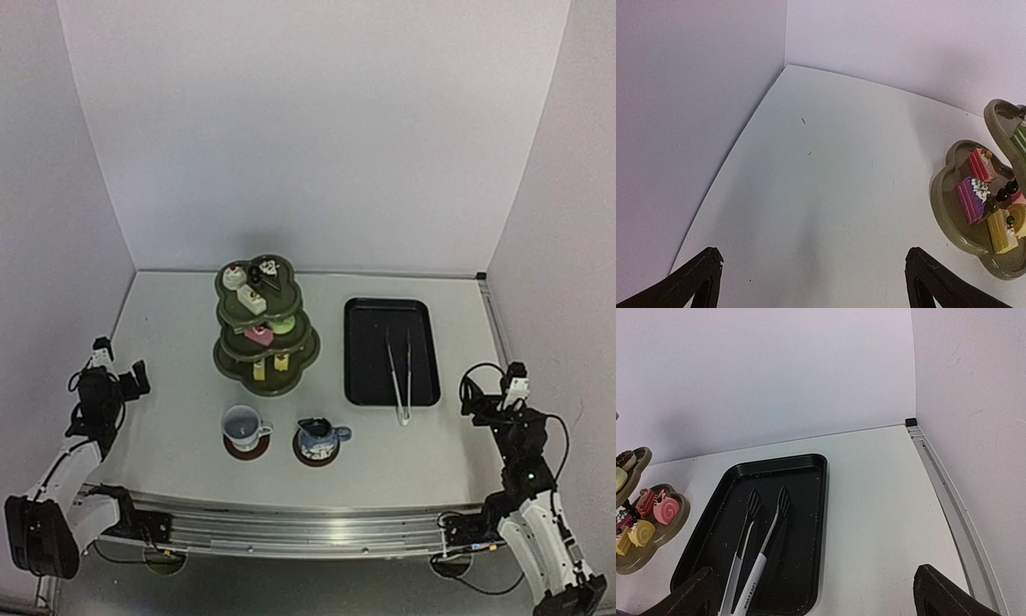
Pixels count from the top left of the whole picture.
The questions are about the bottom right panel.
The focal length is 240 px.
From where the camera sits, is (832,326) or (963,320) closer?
(963,320)

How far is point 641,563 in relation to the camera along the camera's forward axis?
0.350 m

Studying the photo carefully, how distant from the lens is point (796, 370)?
54.4 cm

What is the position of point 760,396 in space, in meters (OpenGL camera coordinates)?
(-0.156, 0.169, -0.585)

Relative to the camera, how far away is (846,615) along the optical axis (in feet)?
0.820

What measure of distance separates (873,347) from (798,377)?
0.197m

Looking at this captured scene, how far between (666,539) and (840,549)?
0.353 m

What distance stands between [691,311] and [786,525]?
1.821 ft

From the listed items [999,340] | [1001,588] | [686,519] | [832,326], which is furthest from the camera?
[832,326]

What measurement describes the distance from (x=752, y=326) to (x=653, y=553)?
1.794ft

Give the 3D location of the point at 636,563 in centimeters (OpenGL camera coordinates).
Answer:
(-36.5, -20.3, -34.3)

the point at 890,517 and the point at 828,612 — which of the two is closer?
the point at 828,612

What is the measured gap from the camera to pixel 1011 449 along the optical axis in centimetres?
21.2

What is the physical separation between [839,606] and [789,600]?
68mm

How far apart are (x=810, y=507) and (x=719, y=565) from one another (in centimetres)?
19.1

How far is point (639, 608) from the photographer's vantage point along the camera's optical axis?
10.75 inches

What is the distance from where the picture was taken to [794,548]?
350mm

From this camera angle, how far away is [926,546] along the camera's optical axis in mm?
303

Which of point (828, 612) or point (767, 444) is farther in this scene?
point (767, 444)

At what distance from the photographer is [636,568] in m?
0.341

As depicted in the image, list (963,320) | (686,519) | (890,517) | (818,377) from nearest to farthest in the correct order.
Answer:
1. (963,320)
2. (890,517)
3. (686,519)
4. (818,377)

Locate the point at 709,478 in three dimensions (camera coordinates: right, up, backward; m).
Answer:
(-0.288, -0.043, -0.562)

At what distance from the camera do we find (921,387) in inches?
20.02
